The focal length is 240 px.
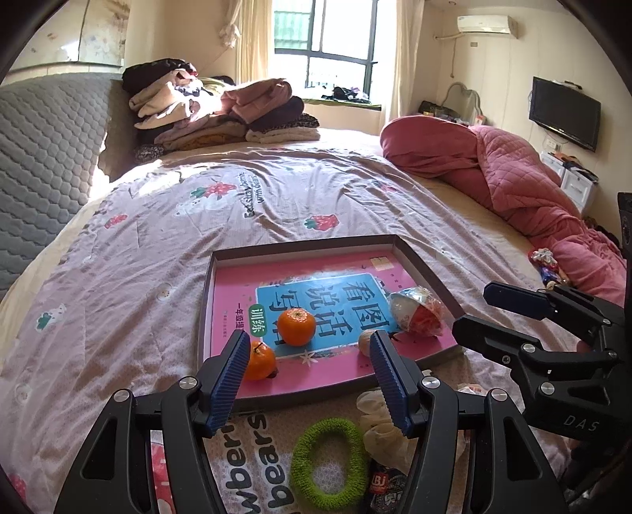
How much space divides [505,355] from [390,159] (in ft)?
2.985

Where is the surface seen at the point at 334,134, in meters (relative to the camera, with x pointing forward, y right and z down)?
(1.295, 0.132, -0.820)

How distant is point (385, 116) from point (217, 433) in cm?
321.9

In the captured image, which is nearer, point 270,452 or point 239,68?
point 270,452

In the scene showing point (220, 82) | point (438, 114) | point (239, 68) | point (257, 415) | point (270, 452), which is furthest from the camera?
point (438, 114)

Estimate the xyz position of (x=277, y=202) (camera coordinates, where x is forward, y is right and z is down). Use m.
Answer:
(0.521, -0.078, -0.152)

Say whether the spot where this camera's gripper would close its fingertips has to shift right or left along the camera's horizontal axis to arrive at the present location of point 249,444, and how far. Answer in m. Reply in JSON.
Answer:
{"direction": "left", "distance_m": 0.054}

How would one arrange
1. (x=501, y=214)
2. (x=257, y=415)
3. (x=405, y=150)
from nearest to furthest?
(x=257, y=415) < (x=501, y=214) < (x=405, y=150)

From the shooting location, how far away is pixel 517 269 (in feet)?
1.295

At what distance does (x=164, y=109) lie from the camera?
83.6cm

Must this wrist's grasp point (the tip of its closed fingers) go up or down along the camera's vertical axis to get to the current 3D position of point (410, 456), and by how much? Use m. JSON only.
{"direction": "down", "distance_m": 0.095}

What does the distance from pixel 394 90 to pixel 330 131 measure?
5.519 feet

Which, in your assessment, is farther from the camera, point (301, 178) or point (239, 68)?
point (239, 68)

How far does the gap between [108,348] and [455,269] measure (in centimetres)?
53.1

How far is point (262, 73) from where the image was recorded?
1821mm

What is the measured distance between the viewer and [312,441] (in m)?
0.161

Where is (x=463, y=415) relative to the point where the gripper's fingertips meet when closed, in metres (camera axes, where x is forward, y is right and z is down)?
(-0.071, 0.051, 0.014)

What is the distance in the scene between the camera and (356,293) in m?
0.325

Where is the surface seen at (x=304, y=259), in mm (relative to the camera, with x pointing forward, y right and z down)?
(376, -12, -18)

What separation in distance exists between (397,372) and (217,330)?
233mm

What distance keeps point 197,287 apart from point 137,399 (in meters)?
0.271

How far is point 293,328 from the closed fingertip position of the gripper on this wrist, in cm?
11.7

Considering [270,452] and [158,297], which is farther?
[158,297]

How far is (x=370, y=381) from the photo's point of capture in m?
0.204

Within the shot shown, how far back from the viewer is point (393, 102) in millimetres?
2263

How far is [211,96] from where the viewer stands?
3.474ft

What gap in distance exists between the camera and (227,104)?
97.9 cm
